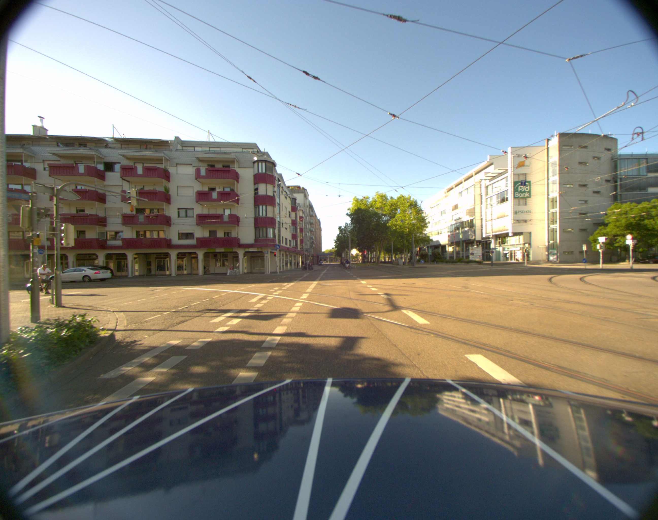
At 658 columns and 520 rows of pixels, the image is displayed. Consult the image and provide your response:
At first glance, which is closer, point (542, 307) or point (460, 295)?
point (542, 307)

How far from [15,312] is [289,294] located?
32.9 ft

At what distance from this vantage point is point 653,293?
1004 cm

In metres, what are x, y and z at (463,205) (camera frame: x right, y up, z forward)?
(40.29, 17.39, 69.82)

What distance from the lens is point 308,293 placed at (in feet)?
37.2

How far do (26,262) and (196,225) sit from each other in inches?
936

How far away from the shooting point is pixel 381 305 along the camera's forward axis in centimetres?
903

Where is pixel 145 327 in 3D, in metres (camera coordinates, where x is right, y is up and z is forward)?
(-5.24, -1.82, 6.54)

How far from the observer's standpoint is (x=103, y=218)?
27398 mm

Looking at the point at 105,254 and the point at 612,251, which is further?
the point at 612,251

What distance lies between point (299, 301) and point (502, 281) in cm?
1473

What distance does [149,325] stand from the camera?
664 cm

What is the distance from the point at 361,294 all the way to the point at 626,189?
6786 centimetres

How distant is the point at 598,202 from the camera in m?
45.6

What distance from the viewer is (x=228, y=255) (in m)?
33.2

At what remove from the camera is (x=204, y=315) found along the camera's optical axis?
864cm

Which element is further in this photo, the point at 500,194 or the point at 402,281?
the point at 500,194

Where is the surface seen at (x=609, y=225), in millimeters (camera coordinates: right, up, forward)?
(48178, 6412, 39932)

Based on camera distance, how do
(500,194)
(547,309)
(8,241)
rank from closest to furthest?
(547,309) < (8,241) < (500,194)

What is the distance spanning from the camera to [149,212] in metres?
31.5

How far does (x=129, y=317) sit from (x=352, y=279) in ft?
54.6

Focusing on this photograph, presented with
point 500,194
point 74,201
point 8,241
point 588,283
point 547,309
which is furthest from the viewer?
point 500,194

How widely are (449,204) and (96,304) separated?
287 ft
